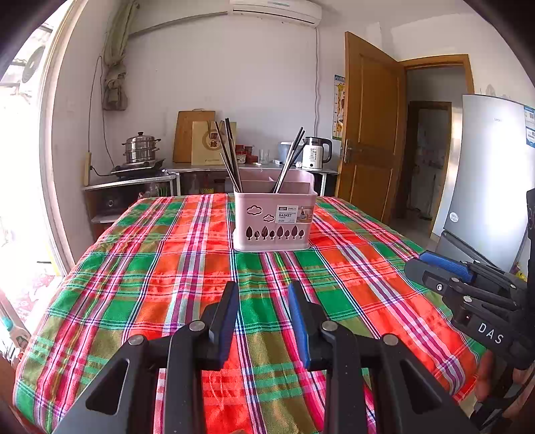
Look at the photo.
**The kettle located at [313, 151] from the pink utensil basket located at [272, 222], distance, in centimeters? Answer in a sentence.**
The distance from the kettle located at [313, 151] to the pink utensil basket located at [272, 222] is 114 centimeters.

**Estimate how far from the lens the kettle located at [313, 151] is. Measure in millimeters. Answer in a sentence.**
The distance from the camera to the kettle located at [313, 151] is 1310 millimeters.

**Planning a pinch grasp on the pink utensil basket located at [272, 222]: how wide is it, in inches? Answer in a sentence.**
The breadth of the pink utensil basket located at [272, 222] is about 6 inches.

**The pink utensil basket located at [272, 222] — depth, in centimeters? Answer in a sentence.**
From the viewpoint of this photo, the pink utensil basket located at [272, 222] is 36 centimeters away.

